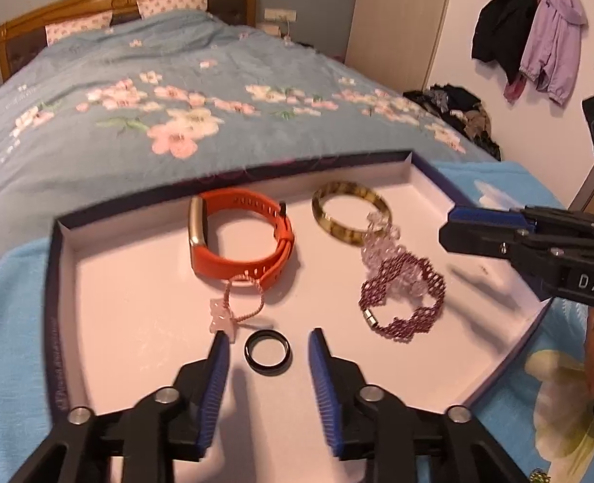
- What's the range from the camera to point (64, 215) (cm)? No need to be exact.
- 14 centimetres or so.
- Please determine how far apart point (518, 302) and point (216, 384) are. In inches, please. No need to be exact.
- approx 9 inches
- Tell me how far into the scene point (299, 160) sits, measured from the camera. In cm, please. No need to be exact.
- 21 centimetres or so.
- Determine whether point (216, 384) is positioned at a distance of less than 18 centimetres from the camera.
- Yes
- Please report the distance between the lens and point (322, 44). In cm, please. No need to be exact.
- Maybe 211 centimetres.
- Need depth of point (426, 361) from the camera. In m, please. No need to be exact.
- It's about 0.15 metres away.
